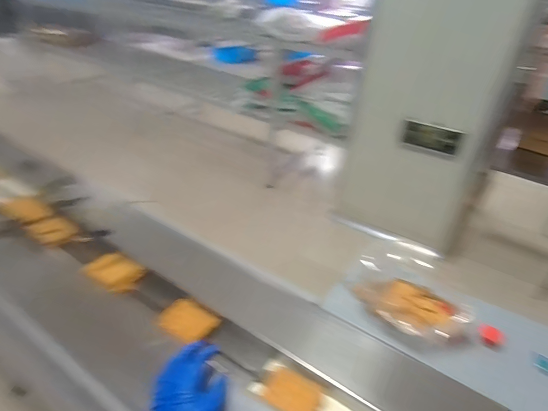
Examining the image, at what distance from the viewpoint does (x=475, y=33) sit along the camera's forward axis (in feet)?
4.88

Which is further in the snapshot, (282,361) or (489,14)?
(489,14)

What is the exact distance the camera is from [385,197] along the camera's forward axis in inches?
85.33

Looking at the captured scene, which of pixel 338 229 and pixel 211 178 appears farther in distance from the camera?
pixel 211 178

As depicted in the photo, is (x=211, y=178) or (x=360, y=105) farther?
(x=211, y=178)

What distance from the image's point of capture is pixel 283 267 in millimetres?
1485

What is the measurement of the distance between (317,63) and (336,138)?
0.57 meters

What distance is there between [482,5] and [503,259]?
1460 mm

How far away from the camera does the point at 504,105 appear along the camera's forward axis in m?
1.60

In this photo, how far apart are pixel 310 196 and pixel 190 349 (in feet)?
7.28

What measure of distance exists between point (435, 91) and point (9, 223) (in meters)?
1.75

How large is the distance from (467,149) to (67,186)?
1.73 m

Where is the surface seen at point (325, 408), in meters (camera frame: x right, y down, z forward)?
(0.082, 0.325, 0.559)

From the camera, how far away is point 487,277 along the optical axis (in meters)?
2.20

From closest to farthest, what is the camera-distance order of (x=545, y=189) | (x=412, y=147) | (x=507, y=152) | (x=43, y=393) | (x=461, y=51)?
(x=43, y=393), (x=461, y=51), (x=507, y=152), (x=412, y=147), (x=545, y=189)

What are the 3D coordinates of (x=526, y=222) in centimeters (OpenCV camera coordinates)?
(169.6, 11.3, 232.1)

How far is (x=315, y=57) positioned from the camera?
238.4 centimetres

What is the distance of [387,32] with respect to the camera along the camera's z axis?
171.5 cm

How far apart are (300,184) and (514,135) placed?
1.44 metres

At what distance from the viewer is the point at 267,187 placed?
2618mm

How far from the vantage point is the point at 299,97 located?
8.282 feet

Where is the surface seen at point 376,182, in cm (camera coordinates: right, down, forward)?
(62.8, -13.8, 216.8)

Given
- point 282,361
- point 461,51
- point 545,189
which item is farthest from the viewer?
point 545,189
